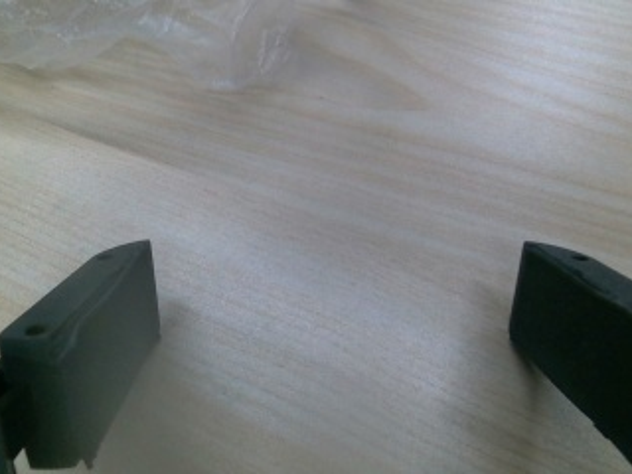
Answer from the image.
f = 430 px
Camera-wise, point column 514, row 336 or point column 253, row 97, which is closer? Answer in a sentence.
Between point column 514, row 336 and point column 253, row 97, the lens is nearest to point column 514, row 336.
Straight-line distance, point column 528, row 158 to point column 514, row 336? Answer in a sentence.
Measured point to point, point column 528, row 158 and point column 514, row 336 are 5.7cm apart.
Camera distance of point column 528, row 158? Answer in a sentence.
The depth of point column 528, row 158 is 13.1cm.
